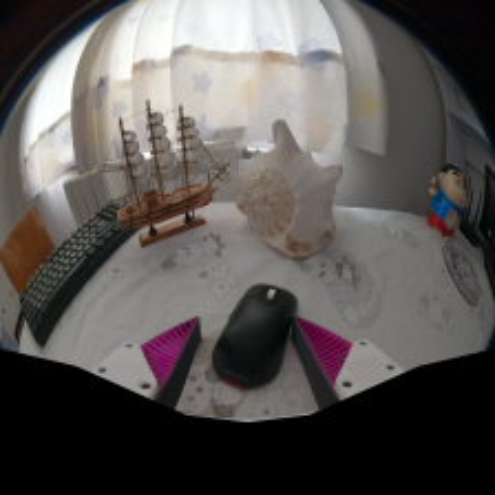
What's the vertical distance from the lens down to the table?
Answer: 19.6 cm
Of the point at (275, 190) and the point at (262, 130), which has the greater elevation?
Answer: The point at (262, 130)
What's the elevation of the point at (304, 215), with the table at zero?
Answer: 6.2 cm
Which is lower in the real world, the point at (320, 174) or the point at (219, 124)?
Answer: The point at (320, 174)
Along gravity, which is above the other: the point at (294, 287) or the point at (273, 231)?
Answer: The point at (273, 231)
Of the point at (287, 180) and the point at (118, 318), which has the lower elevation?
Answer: The point at (118, 318)
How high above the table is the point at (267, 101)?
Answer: 23.7 cm
